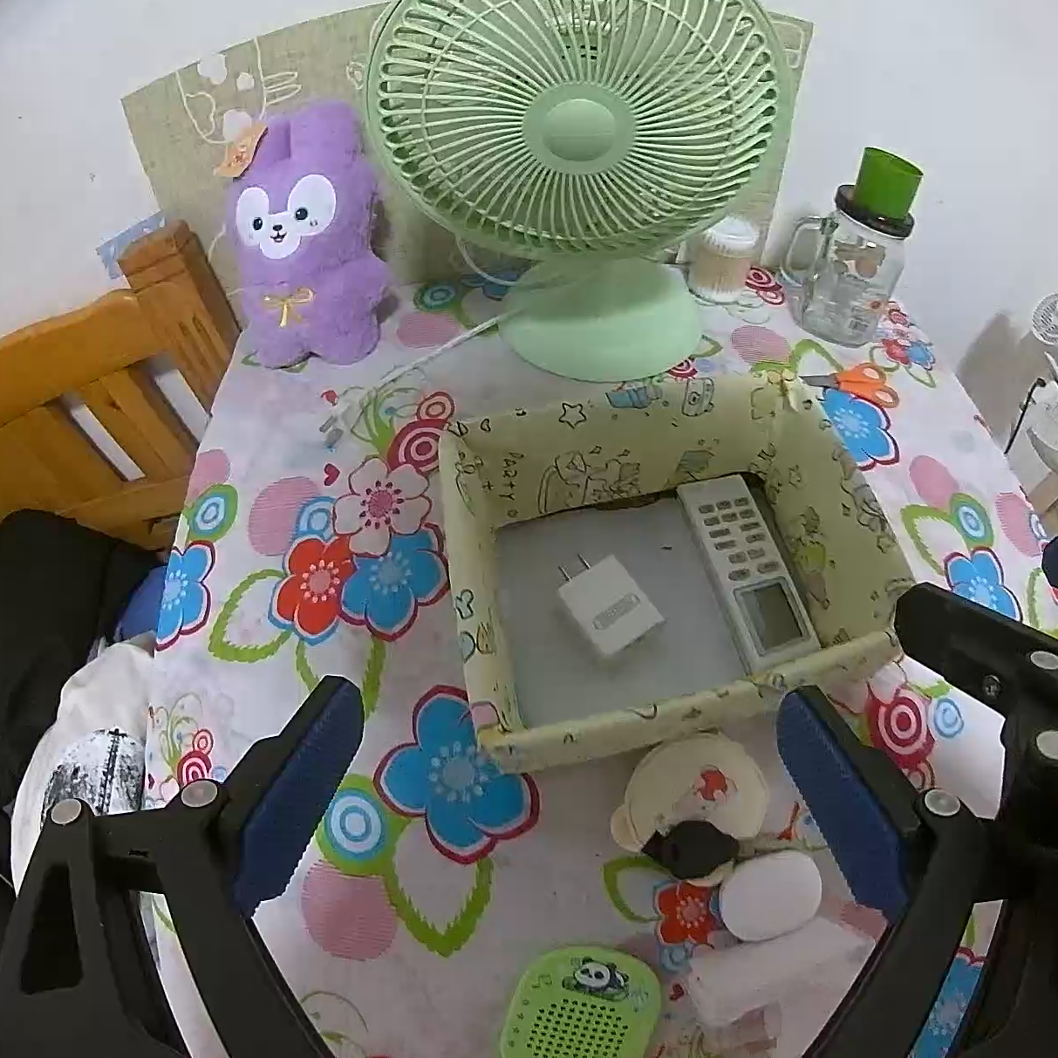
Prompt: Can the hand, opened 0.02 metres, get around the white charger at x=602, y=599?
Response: No

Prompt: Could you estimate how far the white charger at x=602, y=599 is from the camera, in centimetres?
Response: About 27 centimetres

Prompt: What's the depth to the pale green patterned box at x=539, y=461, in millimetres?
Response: About 269 millimetres

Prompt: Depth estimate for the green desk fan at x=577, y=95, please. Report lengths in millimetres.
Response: About 178 millimetres

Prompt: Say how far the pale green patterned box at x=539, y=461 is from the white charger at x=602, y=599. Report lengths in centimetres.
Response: About 8 centimetres

